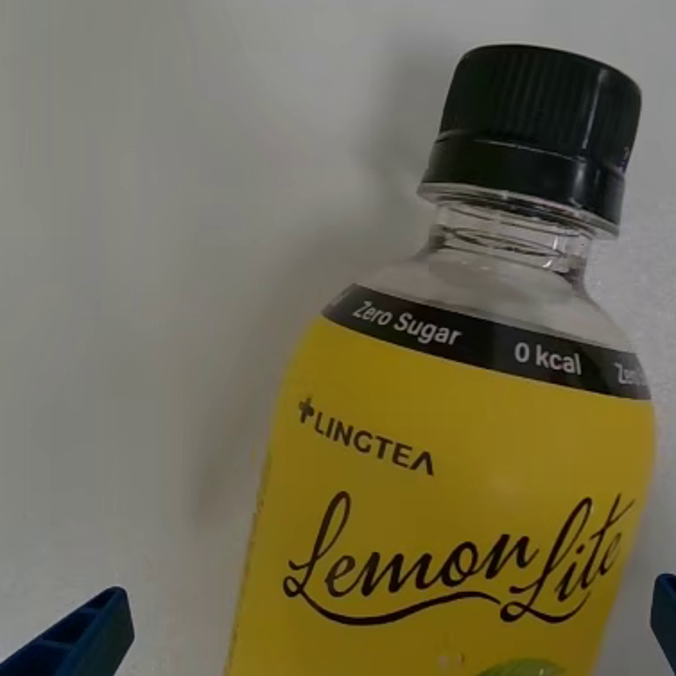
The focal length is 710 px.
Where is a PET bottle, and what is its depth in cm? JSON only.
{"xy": [440, 578], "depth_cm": 9.3}
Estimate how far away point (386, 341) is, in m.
0.097
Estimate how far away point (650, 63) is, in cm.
14.1
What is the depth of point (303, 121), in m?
0.141
